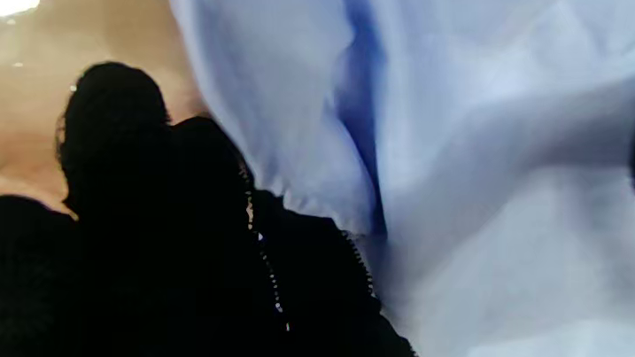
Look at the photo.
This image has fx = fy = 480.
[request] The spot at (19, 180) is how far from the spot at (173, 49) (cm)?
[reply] 6.9 centimeters or so.
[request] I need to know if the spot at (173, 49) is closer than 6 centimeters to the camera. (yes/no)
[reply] no
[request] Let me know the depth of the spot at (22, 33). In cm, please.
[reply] I'd estimate 9.2 centimeters.
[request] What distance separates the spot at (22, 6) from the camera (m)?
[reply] It's 0.088 meters away.
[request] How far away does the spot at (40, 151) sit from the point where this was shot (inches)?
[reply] 4.8 inches.
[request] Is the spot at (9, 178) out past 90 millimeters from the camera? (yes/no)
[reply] yes
